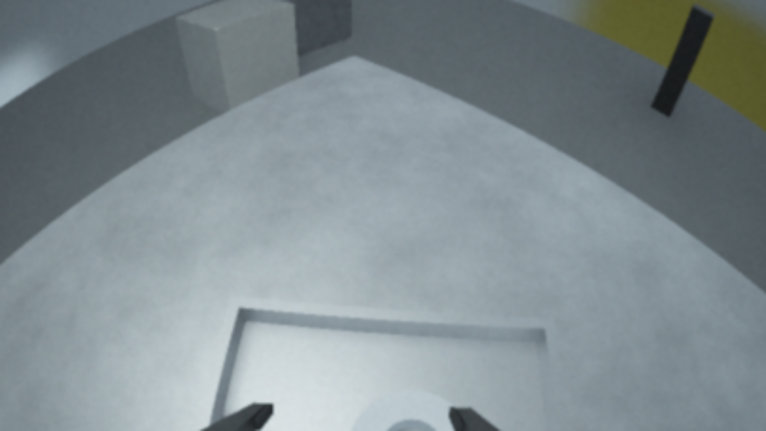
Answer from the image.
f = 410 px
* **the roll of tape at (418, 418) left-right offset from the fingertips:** Right 26 mm.
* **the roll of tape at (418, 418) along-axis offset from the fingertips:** 59 mm.
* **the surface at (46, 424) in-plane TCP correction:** Left 223 mm, down 54 mm.
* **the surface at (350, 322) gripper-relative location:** Left 13 mm, up 19 mm, forward 102 mm.
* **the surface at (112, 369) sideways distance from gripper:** Left 176 mm.
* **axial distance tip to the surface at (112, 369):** 84 mm.
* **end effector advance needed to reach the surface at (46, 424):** 53 mm.
